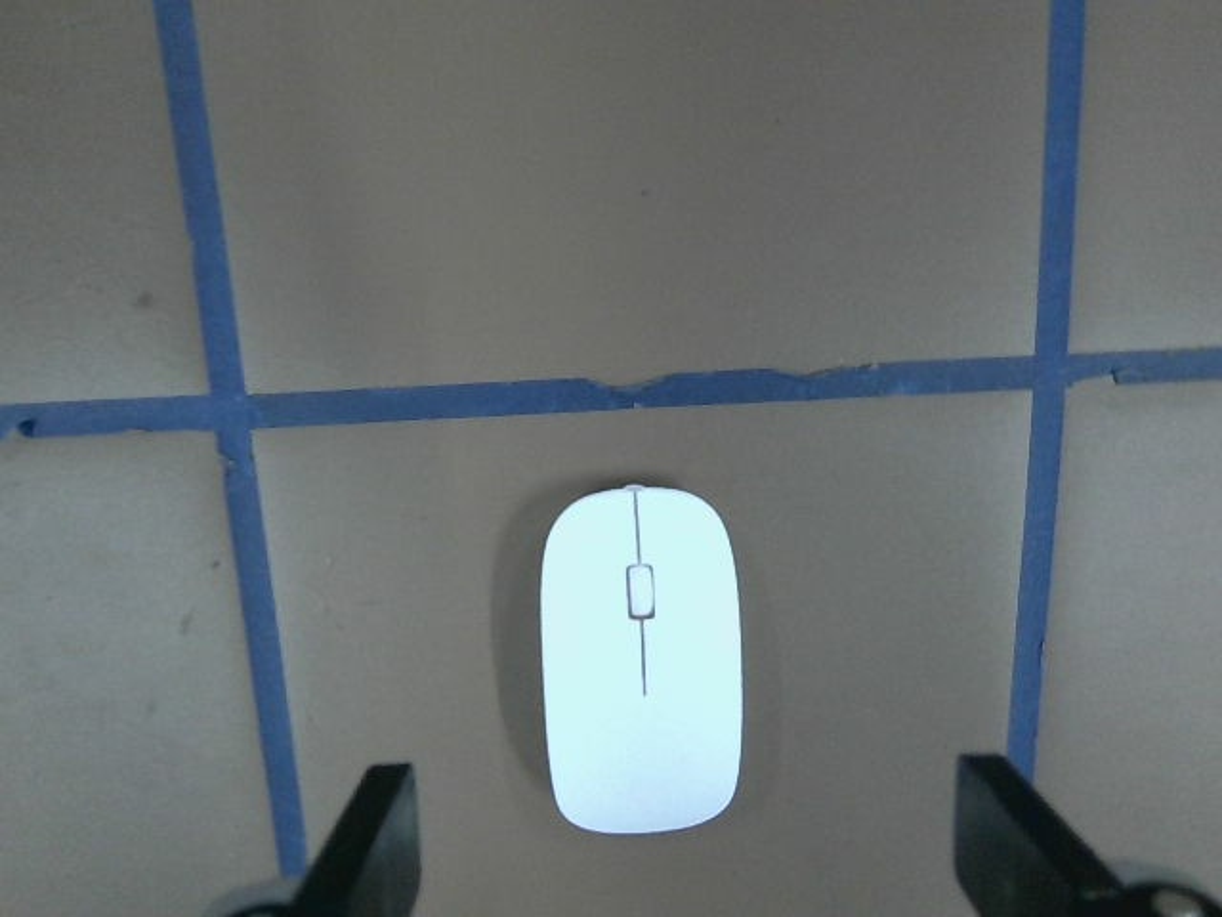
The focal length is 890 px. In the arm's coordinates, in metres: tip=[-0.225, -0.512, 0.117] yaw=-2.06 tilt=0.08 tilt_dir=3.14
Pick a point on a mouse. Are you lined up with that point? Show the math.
Mouse: at (638, 583)
Going straight down, the gripper lands at: (645, 607)
Error right in the image ≈ -0.001 m
Error up in the image ≈ 0.006 m
Image right, in the arm's axes = (cos(yaw), sin(yaw)) = (cos(-2.06), sin(-2.06)) = (-0.470, -0.883)
Image up, in the arm's axes = (-sin(yaw), cos(yaw)) = (0.883, -0.470)
Move = error right * image right + error up * image up = -0.001 * (-0.470, -0.883) + 0.006 * (0.883, -0.470) = (0.006, -0.002) m
Goal = tip + move = (-0.225, -0.512) + (0.006, -0.002) = (-0.219, -0.514) m
Distance to move = sqrt(0.006^2 + (-0.002)^2) = 0.006 m
Lined up (within 0.02 m)? 0.006 < 0.02, so yes
